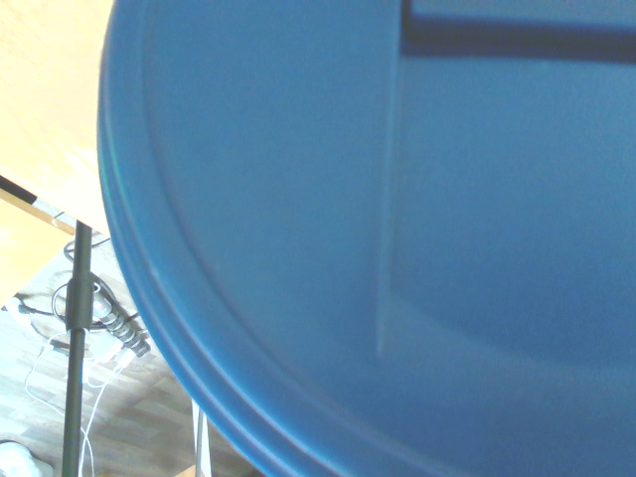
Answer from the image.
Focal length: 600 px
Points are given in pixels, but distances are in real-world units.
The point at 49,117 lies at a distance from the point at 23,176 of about 0.047 m.
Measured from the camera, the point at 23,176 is 0.368 m away.
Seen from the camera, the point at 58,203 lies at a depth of 0.389 m.
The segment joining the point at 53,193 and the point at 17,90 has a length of 0.074 m.
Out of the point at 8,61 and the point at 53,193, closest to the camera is the point at 8,61.
